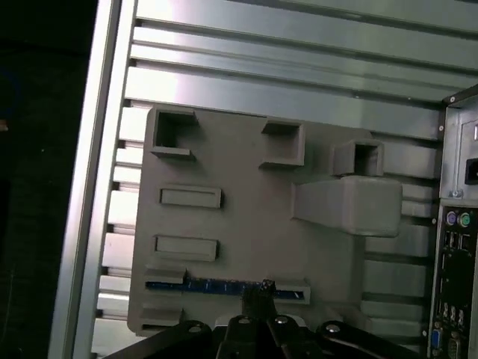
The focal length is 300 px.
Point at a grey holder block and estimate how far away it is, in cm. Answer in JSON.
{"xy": [362, 157], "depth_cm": 26.9}
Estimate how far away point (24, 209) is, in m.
1.015
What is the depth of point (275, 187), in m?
0.279
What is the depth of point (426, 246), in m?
0.293
